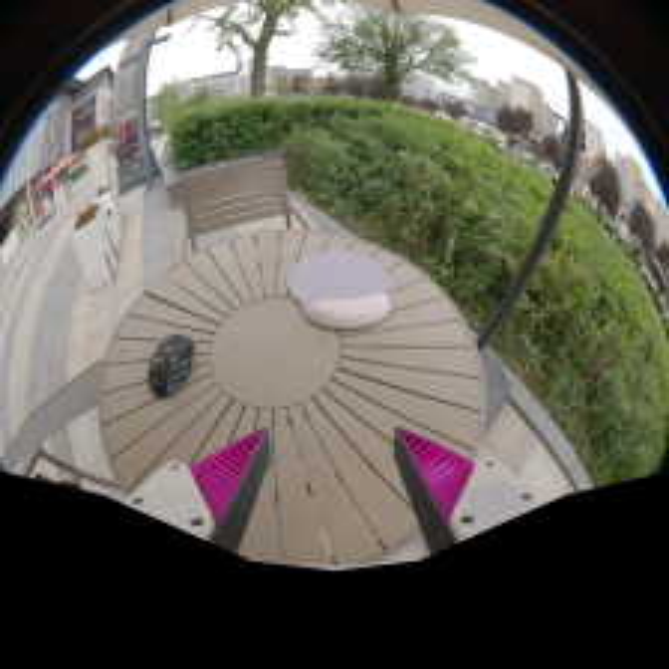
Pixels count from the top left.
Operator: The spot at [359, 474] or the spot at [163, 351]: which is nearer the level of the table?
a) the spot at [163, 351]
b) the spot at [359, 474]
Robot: b)
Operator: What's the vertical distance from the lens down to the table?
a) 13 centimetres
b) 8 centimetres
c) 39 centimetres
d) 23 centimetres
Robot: c)
